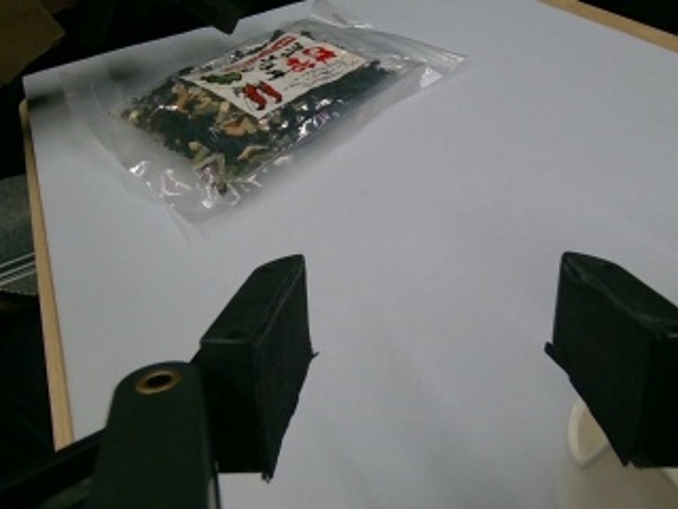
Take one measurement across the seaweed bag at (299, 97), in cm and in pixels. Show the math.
Real span ~ 29.1 cm
Endpoints: (115, 153), (450, 53)
Span in the image = sqrt((450 - 115)**2 + (153 - 53)**2) = 350 px
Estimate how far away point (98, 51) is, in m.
0.475
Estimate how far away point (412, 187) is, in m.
0.300
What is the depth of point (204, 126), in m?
0.325
